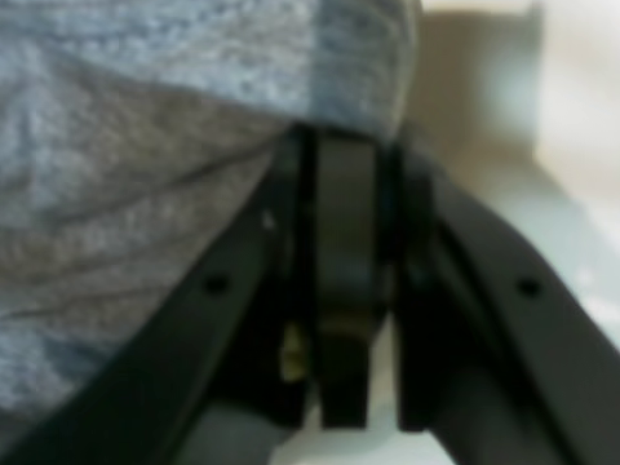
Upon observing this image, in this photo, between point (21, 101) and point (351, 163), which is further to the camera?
point (21, 101)

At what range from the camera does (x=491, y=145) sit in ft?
0.529

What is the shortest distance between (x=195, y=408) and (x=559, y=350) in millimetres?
37

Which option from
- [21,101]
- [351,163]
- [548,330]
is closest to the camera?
[548,330]

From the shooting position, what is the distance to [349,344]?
0.096 meters

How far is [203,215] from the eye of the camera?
153 millimetres

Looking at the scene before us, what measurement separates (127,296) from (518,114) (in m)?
0.097

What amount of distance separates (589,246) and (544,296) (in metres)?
0.102

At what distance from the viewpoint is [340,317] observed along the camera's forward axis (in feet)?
0.308

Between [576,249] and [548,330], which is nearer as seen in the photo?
[548,330]

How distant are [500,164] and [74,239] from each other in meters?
0.096

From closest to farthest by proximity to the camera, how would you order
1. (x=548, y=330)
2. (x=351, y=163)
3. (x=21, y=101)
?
(x=548, y=330)
(x=351, y=163)
(x=21, y=101)

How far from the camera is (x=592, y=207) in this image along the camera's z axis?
16.7 centimetres

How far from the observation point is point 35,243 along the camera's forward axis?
15.6 cm

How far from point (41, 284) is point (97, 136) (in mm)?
38

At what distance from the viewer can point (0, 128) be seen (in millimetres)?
146

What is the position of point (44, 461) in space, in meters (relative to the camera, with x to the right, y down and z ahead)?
(-0.022, 0.020, 0.062)

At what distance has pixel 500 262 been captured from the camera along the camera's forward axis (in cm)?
8.5

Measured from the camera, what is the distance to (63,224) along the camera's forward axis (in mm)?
154

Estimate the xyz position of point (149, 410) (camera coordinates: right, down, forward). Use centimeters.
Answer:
(-1.5, 1.7, 6.8)

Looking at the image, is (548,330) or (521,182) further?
(521,182)

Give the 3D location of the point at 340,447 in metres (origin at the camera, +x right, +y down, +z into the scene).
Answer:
(0.009, 0.062, 0.202)

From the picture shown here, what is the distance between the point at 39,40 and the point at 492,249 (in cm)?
9.6
